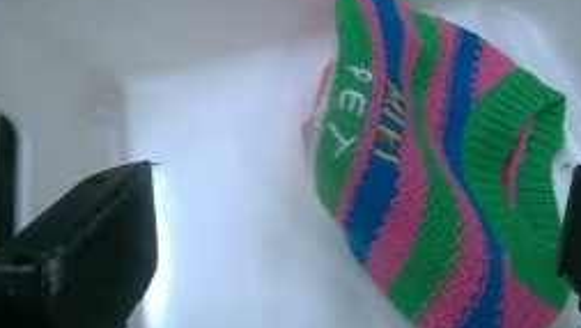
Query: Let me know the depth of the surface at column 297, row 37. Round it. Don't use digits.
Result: Eleven inches.
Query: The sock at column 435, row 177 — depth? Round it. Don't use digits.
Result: Eight inches.
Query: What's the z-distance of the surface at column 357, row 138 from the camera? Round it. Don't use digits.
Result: Seven inches.
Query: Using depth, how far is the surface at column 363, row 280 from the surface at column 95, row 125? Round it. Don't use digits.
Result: Six inches.
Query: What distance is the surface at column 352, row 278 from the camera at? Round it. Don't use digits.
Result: Nine inches.
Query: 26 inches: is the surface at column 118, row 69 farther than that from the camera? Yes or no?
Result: No.
